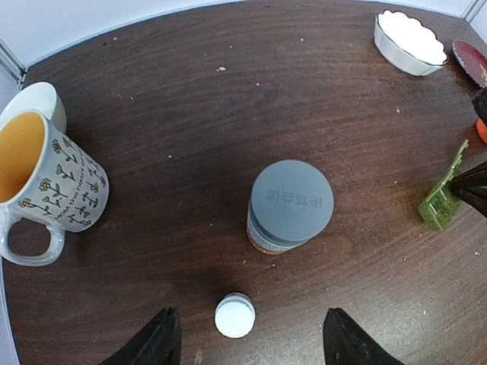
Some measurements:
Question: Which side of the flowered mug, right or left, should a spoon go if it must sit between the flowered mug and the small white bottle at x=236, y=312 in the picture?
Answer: right

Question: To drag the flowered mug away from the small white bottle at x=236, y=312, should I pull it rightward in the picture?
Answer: no

